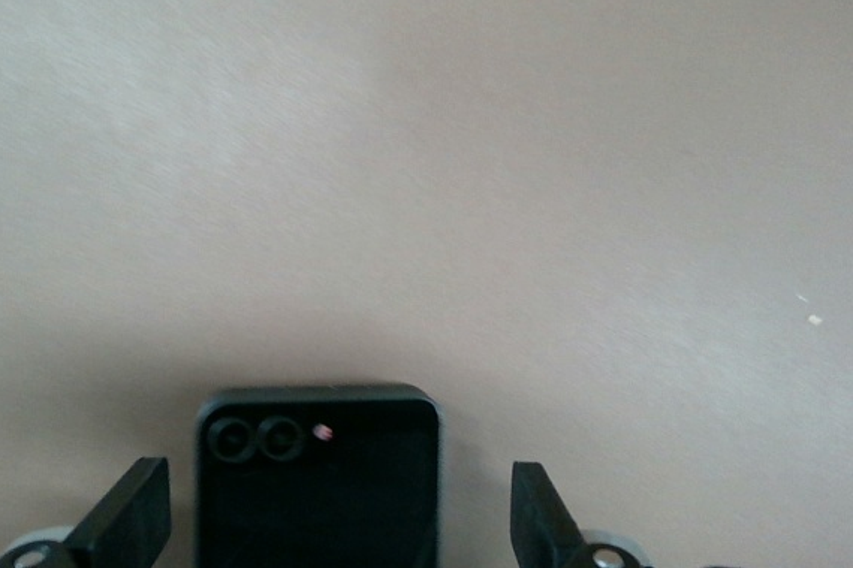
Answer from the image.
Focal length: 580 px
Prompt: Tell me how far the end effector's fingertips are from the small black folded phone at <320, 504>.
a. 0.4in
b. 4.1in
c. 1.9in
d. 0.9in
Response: a.

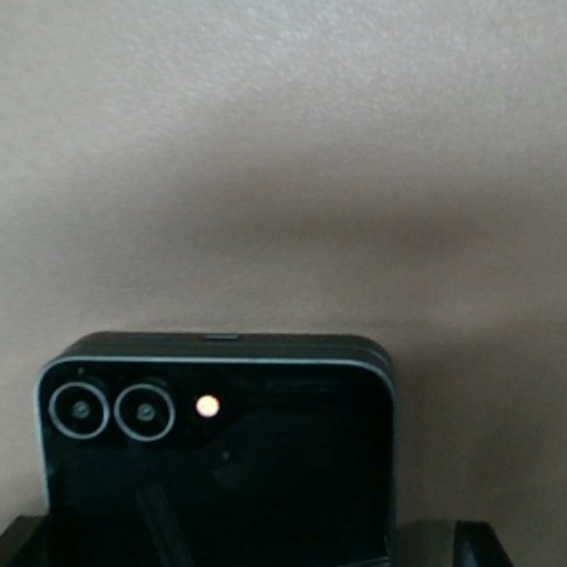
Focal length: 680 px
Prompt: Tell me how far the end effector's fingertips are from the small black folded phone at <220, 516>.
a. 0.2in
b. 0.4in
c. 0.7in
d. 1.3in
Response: d.

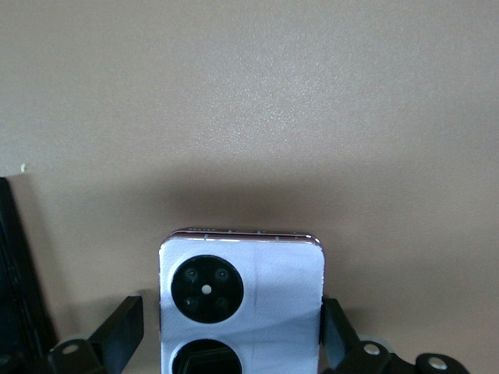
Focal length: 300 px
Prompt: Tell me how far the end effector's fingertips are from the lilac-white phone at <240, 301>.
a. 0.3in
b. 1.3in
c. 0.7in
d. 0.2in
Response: b.

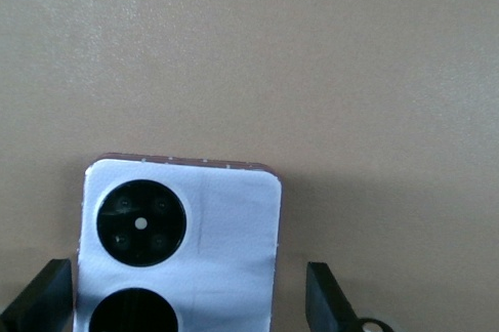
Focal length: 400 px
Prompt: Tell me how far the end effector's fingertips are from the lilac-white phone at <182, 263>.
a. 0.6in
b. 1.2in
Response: b.

